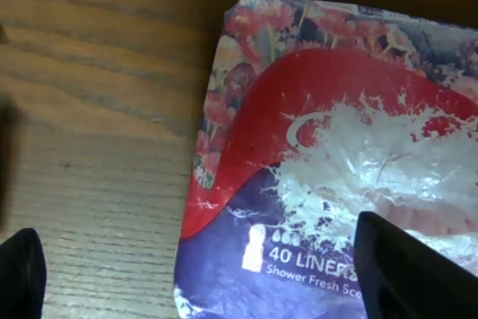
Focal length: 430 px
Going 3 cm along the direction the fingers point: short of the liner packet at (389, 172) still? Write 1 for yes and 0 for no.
1
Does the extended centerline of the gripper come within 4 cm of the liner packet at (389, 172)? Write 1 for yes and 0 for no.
0
